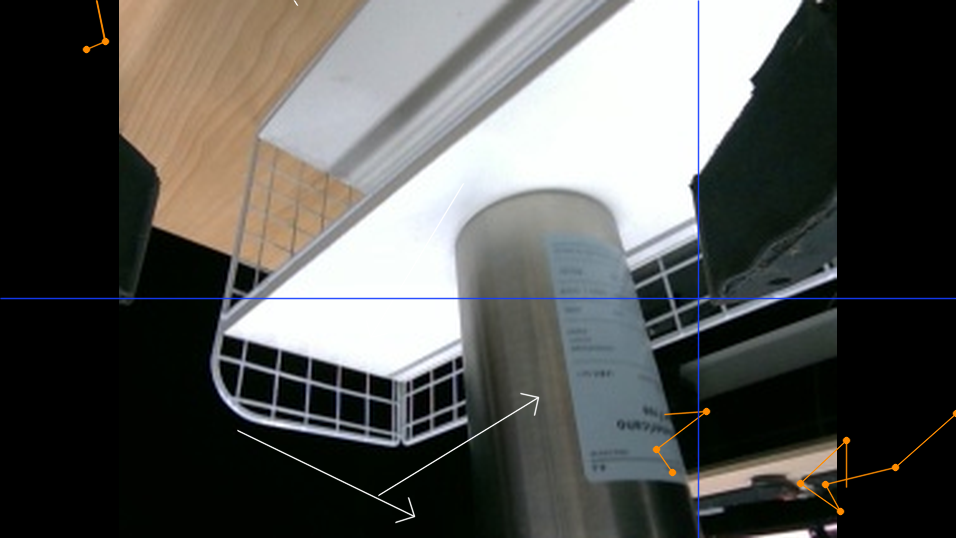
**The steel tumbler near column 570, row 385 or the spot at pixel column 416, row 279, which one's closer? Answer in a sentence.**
The spot at pixel column 416, row 279 and the steel tumbler near column 570, row 385 differ in depth, and the closer of them is the steel tumbler near column 570, row 385.

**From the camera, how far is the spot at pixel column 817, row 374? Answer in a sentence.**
The spot at pixel column 817, row 374 is at a depth of 195.2 cm.

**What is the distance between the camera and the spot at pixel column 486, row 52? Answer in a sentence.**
In this image, the depth of the spot at pixel column 486, row 52 is roughly 40.9 cm.

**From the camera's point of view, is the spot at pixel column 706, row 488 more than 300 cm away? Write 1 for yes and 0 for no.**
0

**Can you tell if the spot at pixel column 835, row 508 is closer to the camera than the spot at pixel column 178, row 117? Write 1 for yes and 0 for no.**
0

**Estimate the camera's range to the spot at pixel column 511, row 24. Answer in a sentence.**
The camera is separated from the spot at pixel column 511, row 24 by 39.2 cm.

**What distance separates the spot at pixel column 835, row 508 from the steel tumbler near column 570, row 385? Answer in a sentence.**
The spot at pixel column 835, row 508 and the steel tumbler near column 570, row 385 are 200.0 cm apart.

